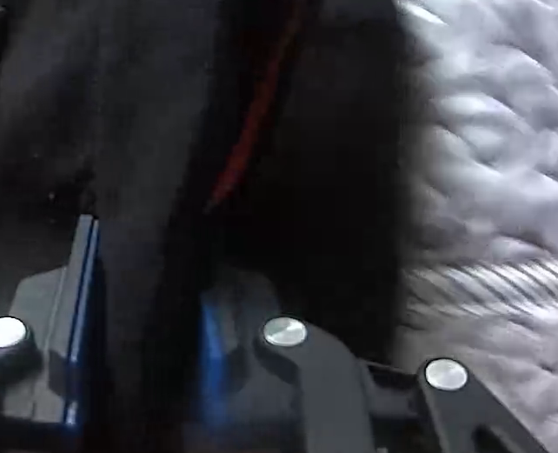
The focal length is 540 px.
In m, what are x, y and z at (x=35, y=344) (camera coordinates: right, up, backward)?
(-0.038, -0.021, -0.081)

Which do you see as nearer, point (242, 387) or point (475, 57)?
point (242, 387)

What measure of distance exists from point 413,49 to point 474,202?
6.0cm

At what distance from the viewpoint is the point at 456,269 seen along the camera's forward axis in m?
0.18

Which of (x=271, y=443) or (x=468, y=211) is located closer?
(x=271, y=443)

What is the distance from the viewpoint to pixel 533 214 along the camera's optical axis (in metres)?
0.17

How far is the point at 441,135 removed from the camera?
0.614ft

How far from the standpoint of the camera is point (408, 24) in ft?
0.62

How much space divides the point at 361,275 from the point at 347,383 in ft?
0.36

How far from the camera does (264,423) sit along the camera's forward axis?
0.256 ft

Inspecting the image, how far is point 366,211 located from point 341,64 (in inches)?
2.13

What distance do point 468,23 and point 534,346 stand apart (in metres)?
0.12

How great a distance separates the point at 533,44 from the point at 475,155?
45mm

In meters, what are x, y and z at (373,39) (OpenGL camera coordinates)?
(0.037, 0.067, -0.191)

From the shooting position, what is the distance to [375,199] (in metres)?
0.19

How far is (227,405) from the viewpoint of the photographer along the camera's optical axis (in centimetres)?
8.1

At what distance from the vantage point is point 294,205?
7.61 inches

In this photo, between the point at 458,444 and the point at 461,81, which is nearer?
the point at 458,444

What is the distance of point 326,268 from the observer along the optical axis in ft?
0.63

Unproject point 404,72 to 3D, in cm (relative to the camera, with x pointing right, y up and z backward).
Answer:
(4.8, 5.4, -19.1)

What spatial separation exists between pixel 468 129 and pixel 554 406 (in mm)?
104
